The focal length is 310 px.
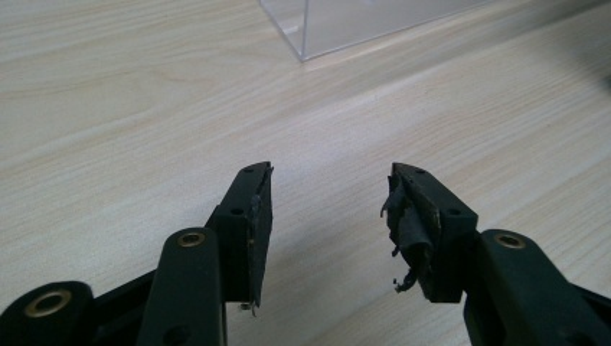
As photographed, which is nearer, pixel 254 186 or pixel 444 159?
pixel 254 186

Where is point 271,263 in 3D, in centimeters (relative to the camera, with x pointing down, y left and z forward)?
(3.5, 1.3, 12.3)

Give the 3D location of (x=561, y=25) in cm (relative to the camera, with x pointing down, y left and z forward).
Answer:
(-9.8, -16.9, 20.5)

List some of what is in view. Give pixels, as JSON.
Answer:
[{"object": "clear rack", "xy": [346, 25]}]

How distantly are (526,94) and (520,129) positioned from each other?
27 millimetres

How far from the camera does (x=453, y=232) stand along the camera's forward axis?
67 mm

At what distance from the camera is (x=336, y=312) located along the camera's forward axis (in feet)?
0.379

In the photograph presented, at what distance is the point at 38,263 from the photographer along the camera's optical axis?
0.117 m

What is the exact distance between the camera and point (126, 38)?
0.175 m

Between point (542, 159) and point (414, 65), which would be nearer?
point (542, 159)

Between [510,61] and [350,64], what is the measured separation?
0.322 feet

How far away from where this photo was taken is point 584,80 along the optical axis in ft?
0.596

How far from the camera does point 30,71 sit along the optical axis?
16.0cm

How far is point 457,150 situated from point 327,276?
89mm

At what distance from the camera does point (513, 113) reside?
0.167 metres

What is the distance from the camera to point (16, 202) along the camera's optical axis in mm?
128

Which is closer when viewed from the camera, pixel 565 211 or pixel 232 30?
pixel 565 211

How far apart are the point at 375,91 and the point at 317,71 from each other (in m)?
0.033
